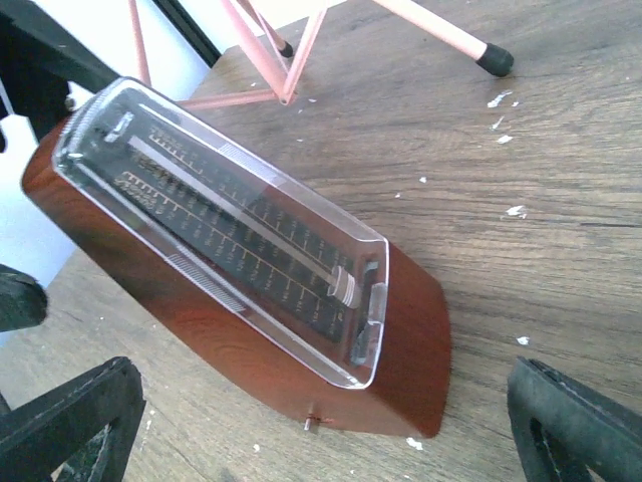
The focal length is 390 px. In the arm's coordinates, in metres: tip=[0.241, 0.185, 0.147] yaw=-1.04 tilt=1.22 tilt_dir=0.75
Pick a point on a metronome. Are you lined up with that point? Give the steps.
Metronome: pixel (242, 272)
Where the gripper would land if lowered vertically: (476, 478)
Error right in the picture ≈ -0.035 m
Error up in the picture ≈ 0.047 m
Picture right, in the arm's axes = (cos(yaw), sin(yaw)) = (cos(-1.04), sin(-1.04)) = (0.506, -0.862)
Picture up, in the arm's axes = (-sin(yaw), cos(yaw)) = (0.862, 0.506)
Move = error right × picture right + error up × picture up = -0.035 × (0.506, -0.862) + 0.047 × (0.862, 0.506) = (0.023, 0.054) m
New position = tip + move = (0.241, 0.185) + (0.023, 0.054) = (0.264, 0.239) m
Length of the move = √(0.023² + 0.054²) = 0.059 m
Lined up (within 0.02 m)? 0.059 ≥ 0.02, so no
